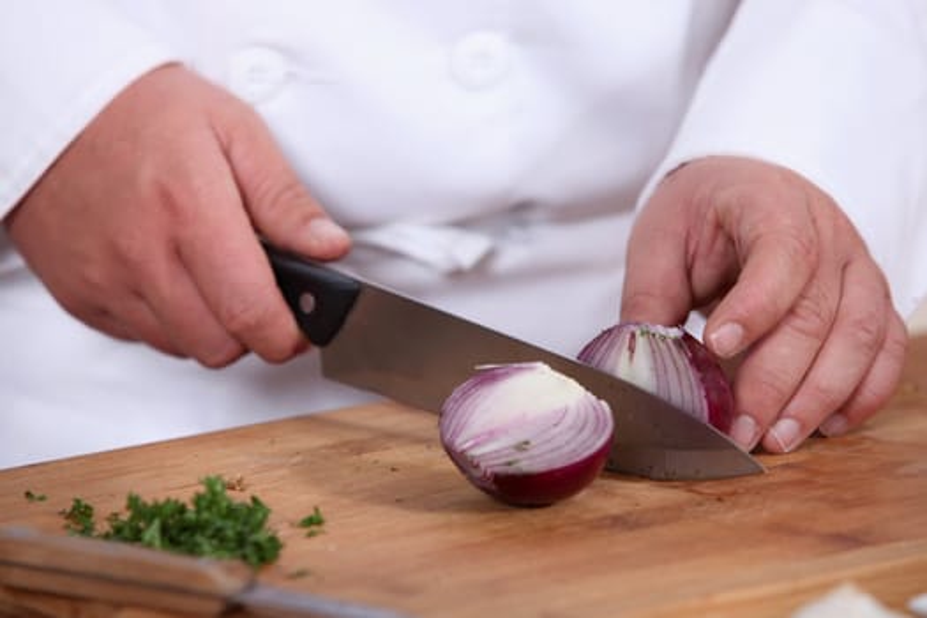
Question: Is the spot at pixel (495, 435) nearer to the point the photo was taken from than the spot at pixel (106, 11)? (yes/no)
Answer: Yes

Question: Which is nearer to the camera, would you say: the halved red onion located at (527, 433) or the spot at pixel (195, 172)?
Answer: halved red onion located at (527, 433)

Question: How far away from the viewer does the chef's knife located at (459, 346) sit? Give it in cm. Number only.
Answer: 106.5

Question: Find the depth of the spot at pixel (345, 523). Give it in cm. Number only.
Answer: 96.6

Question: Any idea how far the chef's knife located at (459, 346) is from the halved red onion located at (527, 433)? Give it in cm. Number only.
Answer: 11.8

